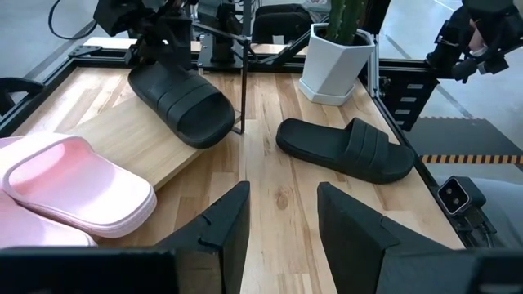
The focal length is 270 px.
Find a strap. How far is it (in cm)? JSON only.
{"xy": [38, 142], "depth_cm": 32.1}
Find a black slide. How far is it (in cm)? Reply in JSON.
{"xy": [353, 150], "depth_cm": 43.3}
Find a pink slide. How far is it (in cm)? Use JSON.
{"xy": [60, 180], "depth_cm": 31.5}
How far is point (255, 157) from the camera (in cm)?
47.9
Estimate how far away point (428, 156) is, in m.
1.769
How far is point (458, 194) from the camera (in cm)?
38.6
